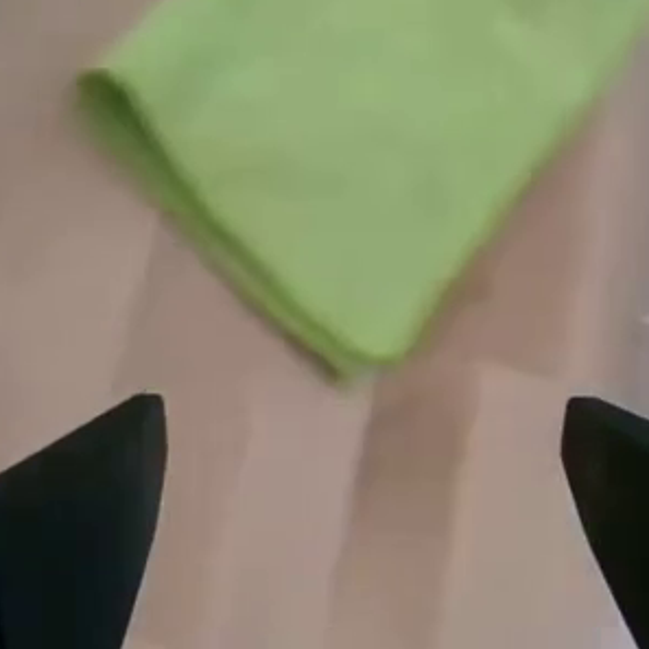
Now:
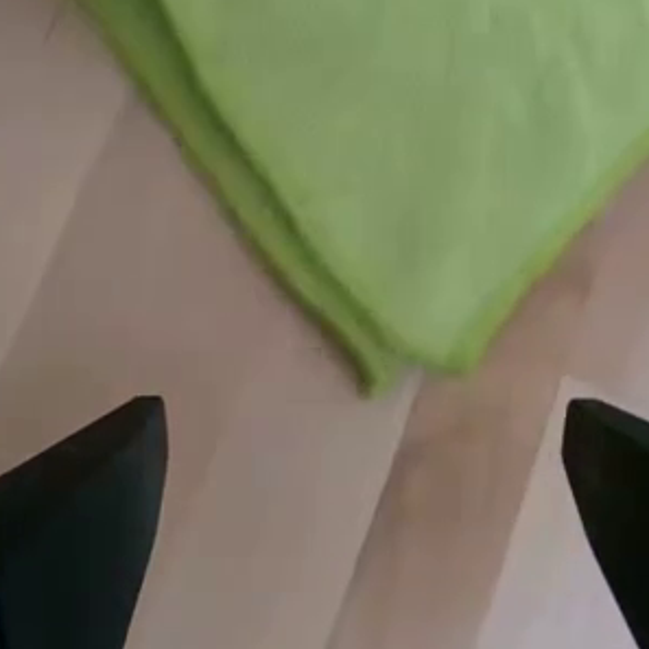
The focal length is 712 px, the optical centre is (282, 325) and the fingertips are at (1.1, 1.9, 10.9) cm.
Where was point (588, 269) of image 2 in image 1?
[486, 281]
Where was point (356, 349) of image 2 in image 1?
[327, 358]
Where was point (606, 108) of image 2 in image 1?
[478, 171]
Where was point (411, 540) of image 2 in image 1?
[381, 492]
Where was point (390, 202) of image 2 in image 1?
[334, 258]
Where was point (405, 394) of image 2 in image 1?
[366, 383]
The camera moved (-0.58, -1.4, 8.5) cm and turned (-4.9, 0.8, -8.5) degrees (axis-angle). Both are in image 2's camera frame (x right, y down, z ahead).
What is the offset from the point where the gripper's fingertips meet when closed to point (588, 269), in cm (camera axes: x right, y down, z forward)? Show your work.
Match in image 1: (486, 281)
Lens distortion: small
With the camera's turn undone = (486, 281) rotated by (4.9, -0.8, 8.5) degrees = (486, 250)
Shift in x = 486 − 588 = -102 px
Pixels from centre = 486 − 282 = 204 px
Depth = (focal length × move right − pixels from centre × move ahead) ÷ shift = (712 × (-0.58) − 204 × 8.5) ÷ (-102) = (-412.96 − 1734) ÷ (-102) = -2146.96 ÷ (-102) = 21.0 cm
Right of the camera = (x − centre x) × depth ÷ focal length = (588 − 282) × 21.0 ÷ 712 = 9.0 cm
Down from the camera = (y − centre y) × depth ÷ focal length = (269 − 325) × 21.0 ÷ 712 = -1.7 cm
Offset = (right, down, depth) − fingertips = (9.0, -1.7, 21.0) − (1.1, 1.9, 10.9) = (7.9, -3.6, 10.1) cm
Between the fingers? no
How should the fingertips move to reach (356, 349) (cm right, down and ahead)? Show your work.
Match in image 1: (327, 358)
Lens distortion: small
With the camera's turn undone = (327, 358) rotated by (4.9, -0.8, 8.5) degrees = (316, 303)
Shift in y = 303 − 349 = -46 px
Pixels from centre = 303 − 325 = -22 px
Depth = (focal length × move down − pixels from centre × move ahead) ÷ shift = (712 × (-1.4) − (-22) × 8.5) ÷ (-46) = (-996.8 − (-187)) ÷ (-46) = -809.8 ÷ (-46) = 17.6 cm
Right of the camera = (x − centre x) × depth ÷ focal length = (356 − 282) × 17.6 ÷ 712 = 1.8 cm
Down from the camera = (y − centre y) × depth ÷ focal length = (349 − 325) × 17.6 ÷ 712 = 0.6 cm
Offset = (right, down, depth) − fingertips = (1.8, 0.6, 17.6) − (1.1, 1.9, 10.9) = (0.7, -1.3, 6.7) cm
Between the fingers? no
